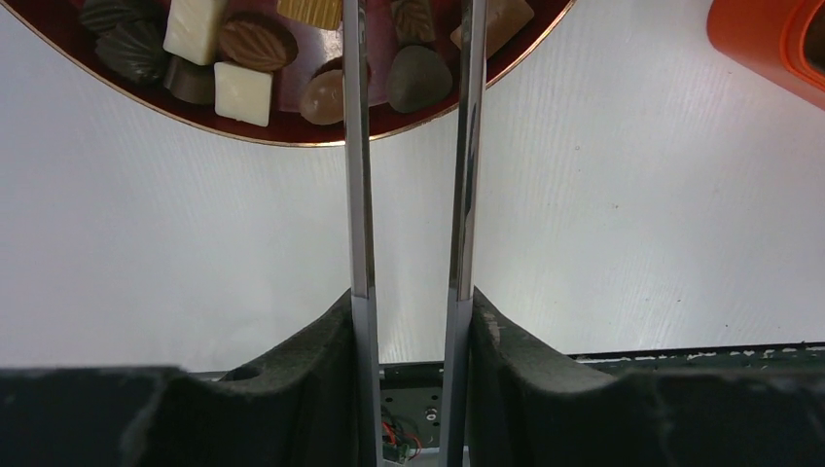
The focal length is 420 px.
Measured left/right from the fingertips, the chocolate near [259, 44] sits 74 mm to the left.
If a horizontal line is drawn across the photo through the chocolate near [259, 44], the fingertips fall below it.
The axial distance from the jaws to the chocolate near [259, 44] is 118 mm.
